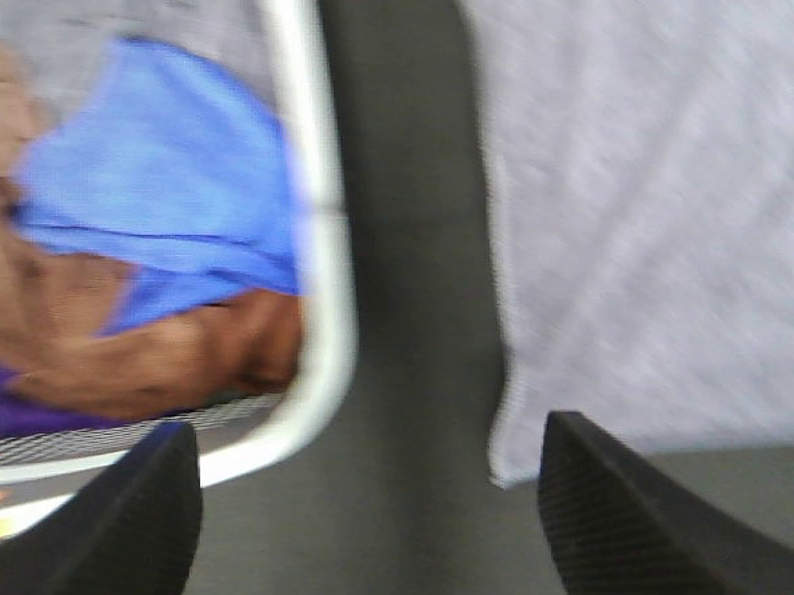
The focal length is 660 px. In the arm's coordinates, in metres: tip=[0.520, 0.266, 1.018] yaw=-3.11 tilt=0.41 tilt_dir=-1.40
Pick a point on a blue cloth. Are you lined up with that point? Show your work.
Blue cloth: at (167, 179)
Going straight down, the gripper lands at: (382, 363)
Error right in the picture ≈ -0.120 m
Error up in the picture ≈ 0.103 m
Picture right, in the arm's axes = (cos(yaw), sin(yaw)) = (cos(-3.11), sin(-3.11)) = (-1.000, -0.032)
Picture up, in the arm's axes = (-sin(yaw), cos(yaw)) = (0.032, -1.000)
Move = error right * picture right + error up * picture up = -0.120 * (-1.000, -0.032) + 0.103 * (0.032, -1.000) = (0.123, -0.099) m
New position = tip + move = (0.520, 0.266) + (0.123, -0.099) = (0.643, 0.167) m
Length of the move = sqrt(0.123^2 + (-0.099)^2) = 0.158 m
Lined up (within 0.02 m)? 0.158 >= 0.02, so no
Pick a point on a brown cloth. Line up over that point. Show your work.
Brown cloth: at (34, 307)
Going straight down, the gripper lands at: (382, 363)
Error right in the picture ≈ -0.187 m
Error up in the picture ≈ 0.031 m
Picture right, in the arm's axes = (cos(yaw), sin(yaw)) = (cos(-3.11), sin(-3.11)) = (-1.000, -0.032)
Picture up, in the arm's axes = (-sin(yaw), cos(yaw)) = (0.032, -1.000)
Move = error right * picture right + error up * picture up = -0.187 * (-1.000, -0.032) + 0.031 * (0.032, -1.000) = (0.188, -0.025) m
New position = tip + move = (0.520, 0.266) + (0.188, -0.025) = (0.708, 0.241) m
Length of the move = sqrt(0.188^2 + (-0.025)^2) = 0.190 m
Lined up before the move (within 0.02 m)? 0.190 >= 0.02, so no
